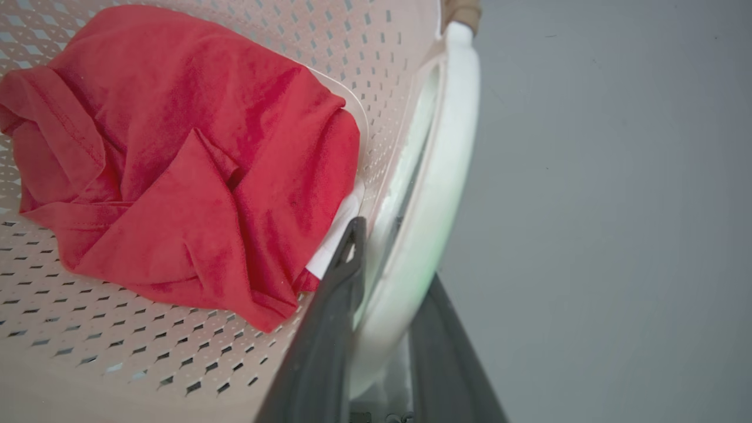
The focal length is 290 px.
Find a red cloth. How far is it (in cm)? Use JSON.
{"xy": [184, 134], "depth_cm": 19.2}
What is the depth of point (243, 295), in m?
0.169
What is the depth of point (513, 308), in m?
0.399
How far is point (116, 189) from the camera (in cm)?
19.4
